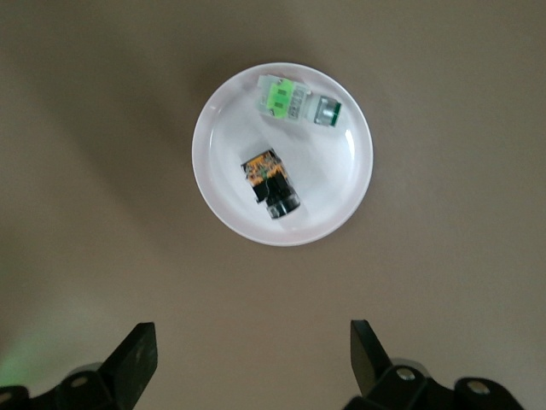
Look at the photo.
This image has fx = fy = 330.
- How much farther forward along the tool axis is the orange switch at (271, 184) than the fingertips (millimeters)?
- Approximately 174mm.
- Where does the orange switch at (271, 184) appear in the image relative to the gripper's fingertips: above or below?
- The orange switch at (271, 184) appears above the gripper's fingertips in the image.
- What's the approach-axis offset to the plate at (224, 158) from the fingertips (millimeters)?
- Roughly 204mm.
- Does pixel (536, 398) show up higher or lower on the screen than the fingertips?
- Pixel (536, 398) is lower in the picture.
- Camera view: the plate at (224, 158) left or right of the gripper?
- Confirmed: left.
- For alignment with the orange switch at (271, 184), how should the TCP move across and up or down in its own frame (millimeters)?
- Go 9mm right and 62mm up.
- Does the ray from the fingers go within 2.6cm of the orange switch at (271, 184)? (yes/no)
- no
